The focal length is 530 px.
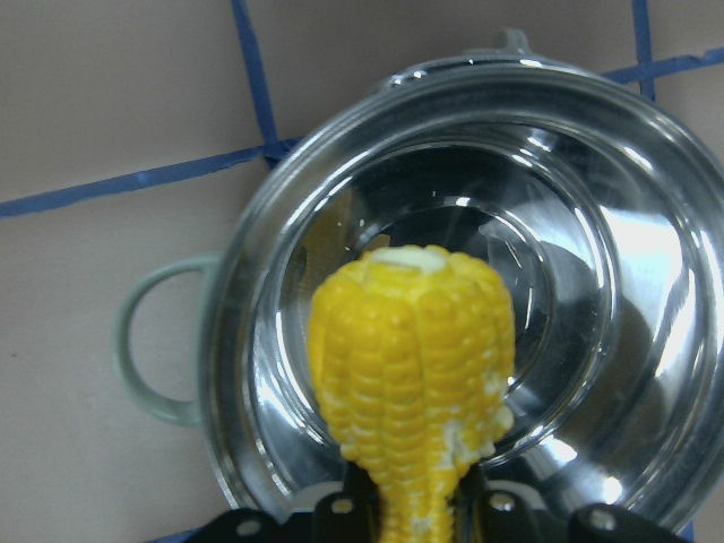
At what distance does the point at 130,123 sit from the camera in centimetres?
31.9

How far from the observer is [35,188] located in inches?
12.63

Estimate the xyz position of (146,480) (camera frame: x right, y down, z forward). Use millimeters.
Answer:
(-157, 147, 370)

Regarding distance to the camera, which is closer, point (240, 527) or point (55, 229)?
point (240, 527)

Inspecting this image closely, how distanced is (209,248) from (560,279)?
0.713ft

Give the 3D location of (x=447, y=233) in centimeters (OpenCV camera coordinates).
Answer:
(4.4, -2.1, 30.6)

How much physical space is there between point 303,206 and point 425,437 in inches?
4.28

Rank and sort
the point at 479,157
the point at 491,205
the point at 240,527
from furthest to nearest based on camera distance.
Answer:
the point at 491,205, the point at 479,157, the point at 240,527

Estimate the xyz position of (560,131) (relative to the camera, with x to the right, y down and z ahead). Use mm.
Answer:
(87, -63, 243)

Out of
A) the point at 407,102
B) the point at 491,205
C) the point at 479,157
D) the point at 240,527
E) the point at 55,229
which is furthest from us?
the point at 55,229

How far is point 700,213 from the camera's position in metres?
0.237

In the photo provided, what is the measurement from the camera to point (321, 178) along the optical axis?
205 millimetres

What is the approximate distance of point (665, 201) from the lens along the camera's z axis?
248 millimetres

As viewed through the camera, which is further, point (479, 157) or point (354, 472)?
point (479, 157)

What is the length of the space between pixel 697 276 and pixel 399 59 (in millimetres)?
207

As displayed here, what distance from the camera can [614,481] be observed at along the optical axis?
0.269 meters

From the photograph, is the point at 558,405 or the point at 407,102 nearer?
the point at 407,102

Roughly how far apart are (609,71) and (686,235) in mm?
146

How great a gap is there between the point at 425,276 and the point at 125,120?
0.260 m

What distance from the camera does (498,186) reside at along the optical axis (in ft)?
0.961

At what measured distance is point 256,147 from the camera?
327mm

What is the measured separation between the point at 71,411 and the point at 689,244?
0.381 metres

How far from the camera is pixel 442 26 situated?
1.074 ft
